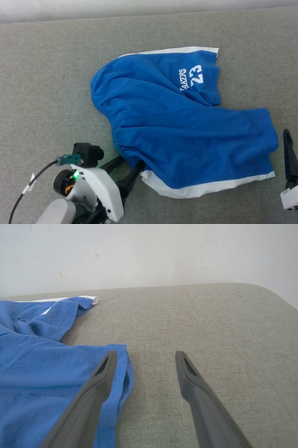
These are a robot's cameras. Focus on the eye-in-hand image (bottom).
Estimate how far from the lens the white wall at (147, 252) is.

416 millimeters or so.

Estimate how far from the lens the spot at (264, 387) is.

165 millimeters or so.

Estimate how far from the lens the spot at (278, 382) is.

169 millimeters or so.

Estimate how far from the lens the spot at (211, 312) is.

267 millimeters or so.

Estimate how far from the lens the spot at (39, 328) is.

196 millimeters or so.

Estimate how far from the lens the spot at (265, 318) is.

258 millimeters or so.

